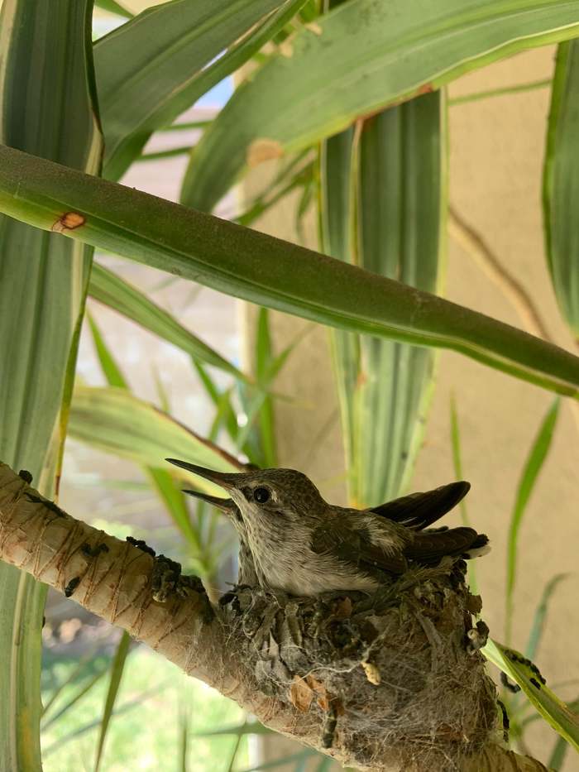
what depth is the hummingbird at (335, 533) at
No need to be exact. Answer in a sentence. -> From the lens, the hummingbird at (335, 533) is about 20 cm away.
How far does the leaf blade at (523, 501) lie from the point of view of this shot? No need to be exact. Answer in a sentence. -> The leaf blade at (523, 501) appears at a camera distance of 25 cm.
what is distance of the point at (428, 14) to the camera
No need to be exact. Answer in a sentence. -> In this image, the depth of the point at (428, 14) is roughly 18 cm.
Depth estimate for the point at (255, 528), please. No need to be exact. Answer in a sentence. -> The camera's distance to the point at (255, 528) comes out to 20 cm.
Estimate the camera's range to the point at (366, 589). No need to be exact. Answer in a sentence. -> The point at (366, 589) is at a depth of 19 cm.
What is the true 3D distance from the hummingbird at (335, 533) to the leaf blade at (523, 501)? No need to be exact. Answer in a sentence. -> From the hummingbird at (335, 533) to the leaf blade at (523, 501) it is 7 cm.
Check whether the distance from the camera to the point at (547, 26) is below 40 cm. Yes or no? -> yes
